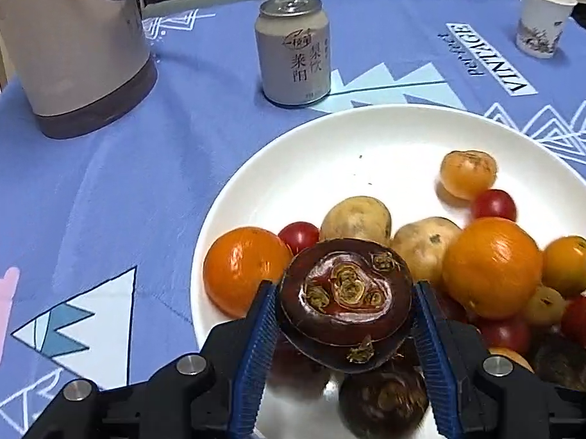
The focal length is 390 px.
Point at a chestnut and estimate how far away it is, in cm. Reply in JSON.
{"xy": [345, 291], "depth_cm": 10.8}
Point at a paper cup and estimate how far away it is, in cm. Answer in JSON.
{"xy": [549, 5], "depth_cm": 37.7}
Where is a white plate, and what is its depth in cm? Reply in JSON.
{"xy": [385, 152], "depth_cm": 28.7}
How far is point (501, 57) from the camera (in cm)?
42.5
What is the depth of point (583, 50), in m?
0.452
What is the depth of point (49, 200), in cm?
27.1
